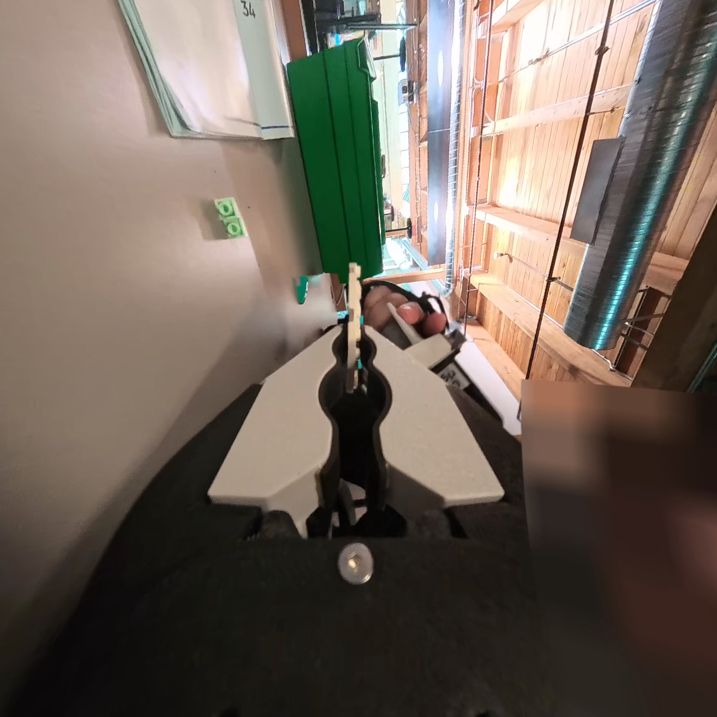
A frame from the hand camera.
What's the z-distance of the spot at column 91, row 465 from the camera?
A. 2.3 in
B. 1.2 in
A
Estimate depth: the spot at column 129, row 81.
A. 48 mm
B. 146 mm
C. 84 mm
C
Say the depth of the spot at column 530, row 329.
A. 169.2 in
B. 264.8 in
A
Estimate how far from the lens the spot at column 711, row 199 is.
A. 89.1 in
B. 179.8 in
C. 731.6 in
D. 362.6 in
A
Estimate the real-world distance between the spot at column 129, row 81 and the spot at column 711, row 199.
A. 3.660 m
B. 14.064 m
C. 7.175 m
A
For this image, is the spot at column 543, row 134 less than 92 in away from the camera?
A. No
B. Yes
A
